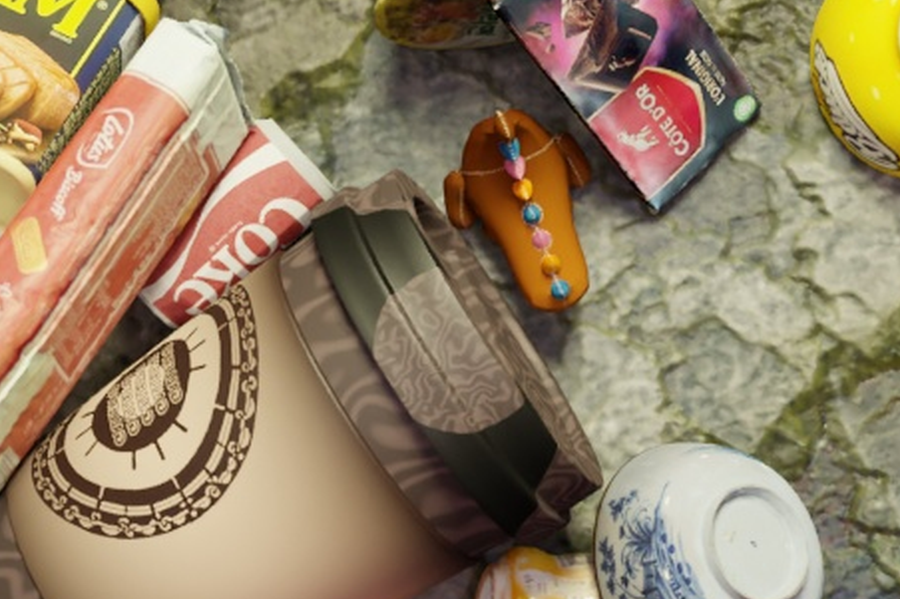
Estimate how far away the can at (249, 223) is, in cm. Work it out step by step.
Endpoints: (301, 150), (161, 322)
True size ≈ 10.2 cm
Apparent size = √((301 - 161)² + (322 - 150)²) = 222 px
Focal length ≈ 1830 px
Distance from the camera = focal length · true size / apparent size = 1830 · 10.2 / 222 = 84.1 cm
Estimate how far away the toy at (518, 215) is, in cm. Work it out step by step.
Endpoints: (531, 116), (532, 306)
True size ≈ 8.5 cm
Apparent size = √((532 - 531)² + (306 - 116)²) = 190 px
Distance from the camera = focal length · true size / apparent size = 1830 · 8.5 / 190 = 81.9 cm
